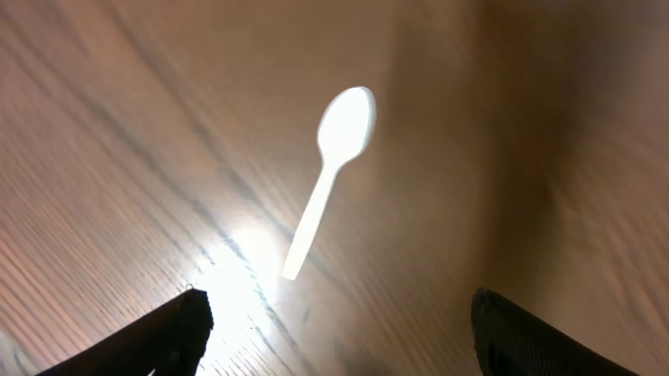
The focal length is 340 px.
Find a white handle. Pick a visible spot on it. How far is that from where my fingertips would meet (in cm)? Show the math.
Where the fingertips would meet: at (333, 309), depth ~ 9.5 cm
White handle: at (305, 234), depth ~ 28.7 cm
Forward = object depth - fingertip depth = 28.7 - 9.5 = 19.2 cm
Right of the fingertips ~ -2.5 cm
Down from the fingertips ~ 0.5 cm
Total distance = sqrt(forward**2 + right**2 + down**2) = sqrt(19.2**2 + (-2.5)**2 + 0.5**2) = 19.4 cm
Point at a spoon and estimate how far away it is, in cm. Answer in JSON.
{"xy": [347, 121], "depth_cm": 27.8}
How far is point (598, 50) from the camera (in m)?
0.271
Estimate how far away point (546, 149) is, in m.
0.280
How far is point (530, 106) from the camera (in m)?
0.276
